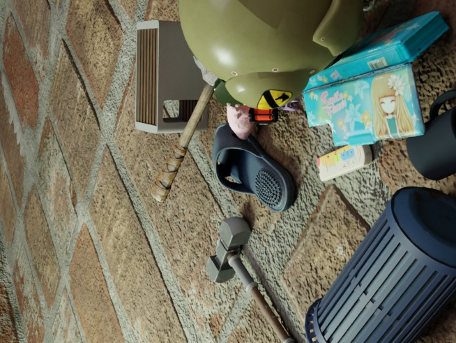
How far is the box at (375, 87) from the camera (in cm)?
86.2
